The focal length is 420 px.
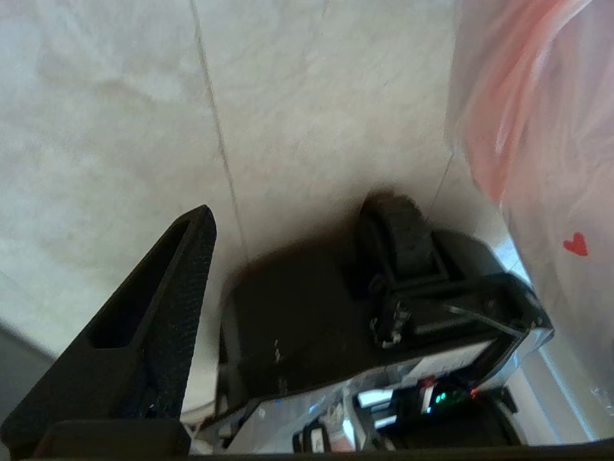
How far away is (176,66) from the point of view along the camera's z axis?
1.275 feet

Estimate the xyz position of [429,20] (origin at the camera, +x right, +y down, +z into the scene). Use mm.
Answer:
(122, -209, 408)

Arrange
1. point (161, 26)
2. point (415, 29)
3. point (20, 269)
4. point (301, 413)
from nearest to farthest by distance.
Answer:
point (161, 26) < point (415, 29) < point (301, 413) < point (20, 269)

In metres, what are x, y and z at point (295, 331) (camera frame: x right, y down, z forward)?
(-0.013, 0.121, 0.503)

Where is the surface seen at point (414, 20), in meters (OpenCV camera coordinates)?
(0.105, -0.206, 0.403)

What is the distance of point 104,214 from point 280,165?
0.218 meters

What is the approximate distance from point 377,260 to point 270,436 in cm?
25.4

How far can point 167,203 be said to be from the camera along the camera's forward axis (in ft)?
1.727

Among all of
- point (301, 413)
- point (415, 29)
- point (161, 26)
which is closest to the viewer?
point (161, 26)

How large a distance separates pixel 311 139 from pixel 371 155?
88 mm

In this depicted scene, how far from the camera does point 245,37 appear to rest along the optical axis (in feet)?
1.245

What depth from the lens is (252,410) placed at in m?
0.510

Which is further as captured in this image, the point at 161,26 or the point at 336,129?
the point at 336,129

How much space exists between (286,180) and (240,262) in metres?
0.184

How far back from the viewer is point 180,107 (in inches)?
16.69

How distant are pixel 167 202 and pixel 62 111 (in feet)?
0.507

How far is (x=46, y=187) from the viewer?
470mm

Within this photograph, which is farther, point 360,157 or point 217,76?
point 360,157

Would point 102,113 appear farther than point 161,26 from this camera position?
Yes

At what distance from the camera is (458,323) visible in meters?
0.445

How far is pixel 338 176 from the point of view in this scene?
54.9 cm

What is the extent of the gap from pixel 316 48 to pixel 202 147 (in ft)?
0.534

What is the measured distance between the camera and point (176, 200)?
20.67 inches
